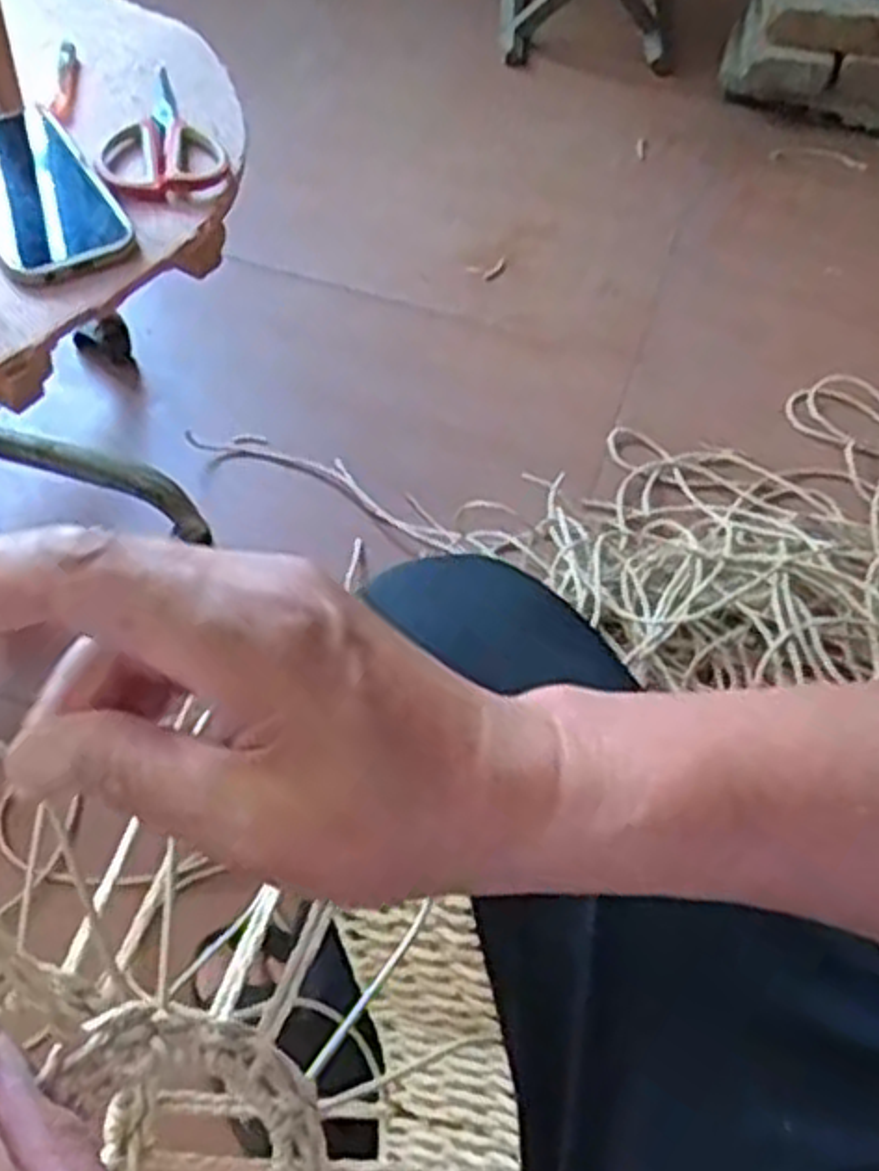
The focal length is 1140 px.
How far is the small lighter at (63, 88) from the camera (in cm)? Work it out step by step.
Edges: (72, 42), (60, 122)
Real size ~ 5.8 cm
Size in pixels = sqrt((72 - 60)**2 + (122 - 42)**2) = 81 px
Distance = focal length * real size / size in pixels = 1140 * 5.8 / 81 = 81.6 cm
